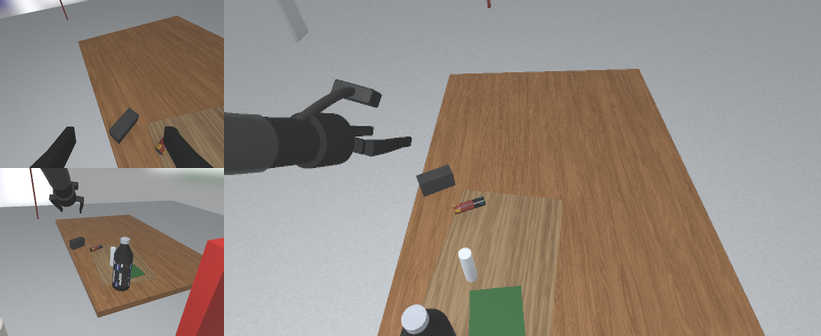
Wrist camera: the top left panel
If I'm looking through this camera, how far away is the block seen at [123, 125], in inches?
~10.2 inches

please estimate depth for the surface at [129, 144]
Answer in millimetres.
~273 millimetres

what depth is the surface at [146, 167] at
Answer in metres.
~0.242 metres

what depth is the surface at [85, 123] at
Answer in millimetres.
~1055 millimetres

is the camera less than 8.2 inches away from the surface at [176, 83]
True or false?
False

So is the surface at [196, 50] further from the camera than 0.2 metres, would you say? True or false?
True

